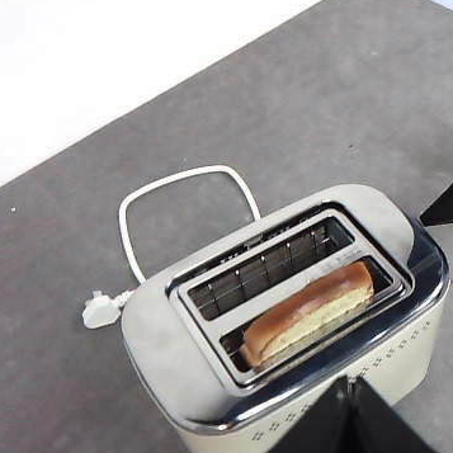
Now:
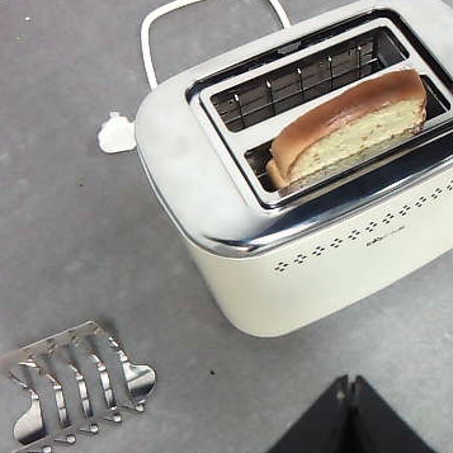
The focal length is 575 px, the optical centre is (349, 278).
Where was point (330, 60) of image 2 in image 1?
[289, 245]
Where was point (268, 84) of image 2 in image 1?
[237, 272]
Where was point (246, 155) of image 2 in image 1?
[221, 340]
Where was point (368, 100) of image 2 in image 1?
[323, 294]
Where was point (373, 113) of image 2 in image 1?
[328, 303]
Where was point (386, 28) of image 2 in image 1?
[334, 217]
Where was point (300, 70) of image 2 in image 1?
[264, 257]
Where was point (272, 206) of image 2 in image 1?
[246, 384]
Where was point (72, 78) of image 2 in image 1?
[57, 260]
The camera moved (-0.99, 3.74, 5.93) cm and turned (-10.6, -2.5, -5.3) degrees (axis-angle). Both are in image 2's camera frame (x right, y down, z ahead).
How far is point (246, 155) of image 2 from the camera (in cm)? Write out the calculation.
Match in image 1: (221, 340)
Lens distortion: small
Without the rotation = (221, 340) rotated by (10.6, 2.5, 5.3) degrees = (247, 223)
Parallax in y = 223 - 155 = 68 px
Pixels from centre = 223 - 278 = -55 px
Depth = (focal length * move down - pixels from centre * move ahead) / parallax = (575 * 3.74 - (-55) * 5.93) / 68 = (2150.5 - (-326.15)) / 68 = 2476.65 / 68 = 36.4 cm
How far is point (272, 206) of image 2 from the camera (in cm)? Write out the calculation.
Match in image 1: (246, 384)
Lens distortion: small
Without the rotation = (246, 384) rotated by (10.6, 2.5, 5.3) degrees = (269, 268)
Parallax in y = 268 - 206 = 62 px
Pixels from centre = 268 - 278 = -10 px
Depth = (focal length * move down - pixels from centre * move ahead) / parallax = (575 * 3.74 - (-10) * 5.93) / 62 = (2150.5 - (-59.3)) / 62 = 2209.8 / 62 = 35.6 cm
